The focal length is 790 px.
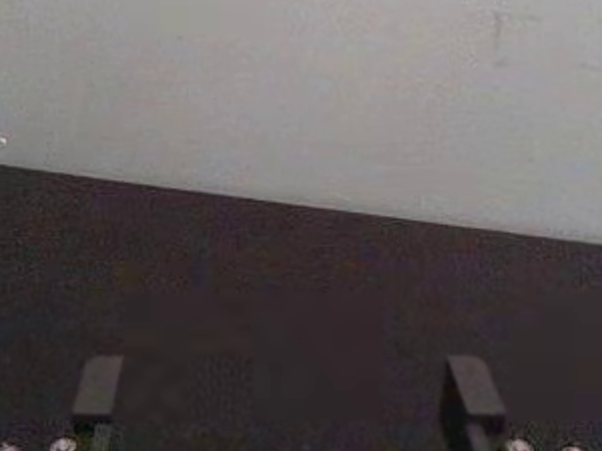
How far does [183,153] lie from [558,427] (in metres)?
0.223

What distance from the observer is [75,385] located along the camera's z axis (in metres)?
0.305

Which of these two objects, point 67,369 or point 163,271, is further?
point 163,271

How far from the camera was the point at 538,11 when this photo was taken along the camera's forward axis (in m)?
0.359

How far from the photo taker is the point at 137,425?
295 millimetres

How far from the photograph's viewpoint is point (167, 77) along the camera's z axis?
396 millimetres

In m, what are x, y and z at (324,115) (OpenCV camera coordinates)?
(0.011, -0.056, 0.400)

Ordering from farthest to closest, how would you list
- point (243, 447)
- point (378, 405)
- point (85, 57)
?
1. point (85, 57)
2. point (378, 405)
3. point (243, 447)

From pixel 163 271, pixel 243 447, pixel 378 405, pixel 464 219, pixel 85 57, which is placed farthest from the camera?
pixel 464 219

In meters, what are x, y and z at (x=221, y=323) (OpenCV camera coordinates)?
(-0.034, 0.041, 0.341)

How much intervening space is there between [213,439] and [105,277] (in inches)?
3.95

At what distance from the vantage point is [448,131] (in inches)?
15.68

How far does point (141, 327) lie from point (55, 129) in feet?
0.473

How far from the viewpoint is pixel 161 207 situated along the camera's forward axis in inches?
16.01

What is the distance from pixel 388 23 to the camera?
0.369m

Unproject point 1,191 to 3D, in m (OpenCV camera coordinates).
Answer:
(-0.157, -0.018, 0.404)

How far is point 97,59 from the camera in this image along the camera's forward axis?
395 millimetres

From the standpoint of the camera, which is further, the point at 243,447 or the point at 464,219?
the point at 464,219

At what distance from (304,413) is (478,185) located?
167 mm

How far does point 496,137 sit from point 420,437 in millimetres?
161

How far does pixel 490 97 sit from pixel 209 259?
0.156m

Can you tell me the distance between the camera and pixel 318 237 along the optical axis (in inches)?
15.64
